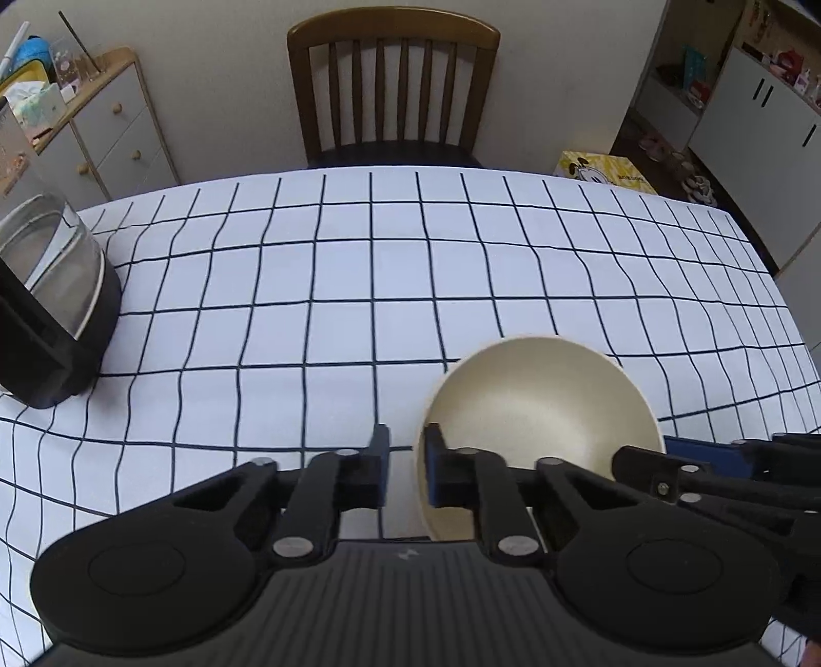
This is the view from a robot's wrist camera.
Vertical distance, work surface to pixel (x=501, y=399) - 2.5 cm
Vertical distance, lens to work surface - 19.4 cm
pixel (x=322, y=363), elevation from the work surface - 0.0 cm
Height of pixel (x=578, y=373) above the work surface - 4.5 cm
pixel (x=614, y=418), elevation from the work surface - 4.0 cm
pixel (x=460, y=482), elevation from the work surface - 9.0 cm
